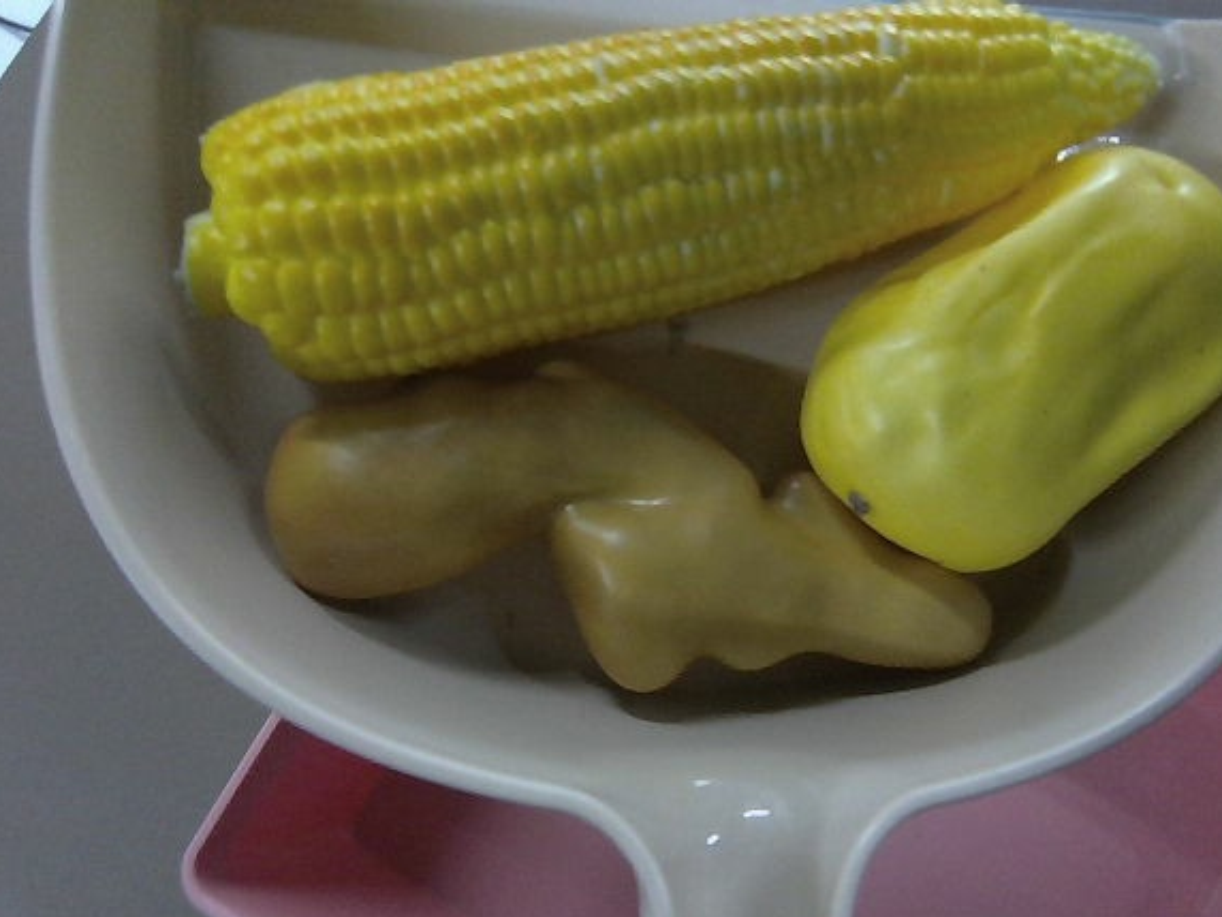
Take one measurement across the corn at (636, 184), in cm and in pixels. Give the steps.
Actual size ≈ 18.8 cm
Edge pixels: (184, 257), (1145, 102)
Apparent size = sqrt((1145 - 184)^2 + (257 - 102)^2) = 973 px
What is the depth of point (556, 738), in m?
0.17
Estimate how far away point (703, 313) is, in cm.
20.3
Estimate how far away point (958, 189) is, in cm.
18.9
